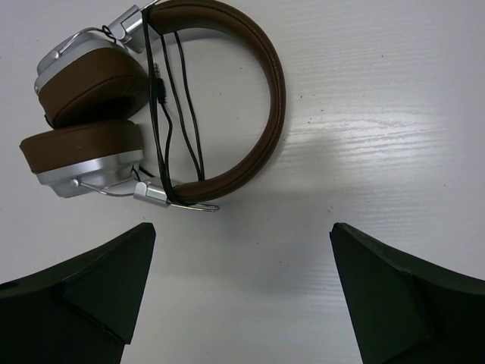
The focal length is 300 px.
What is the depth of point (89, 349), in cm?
8.7
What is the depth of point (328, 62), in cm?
21.8
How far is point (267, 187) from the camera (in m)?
0.238
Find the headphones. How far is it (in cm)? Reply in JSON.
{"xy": [92, 85], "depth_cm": 18.9}
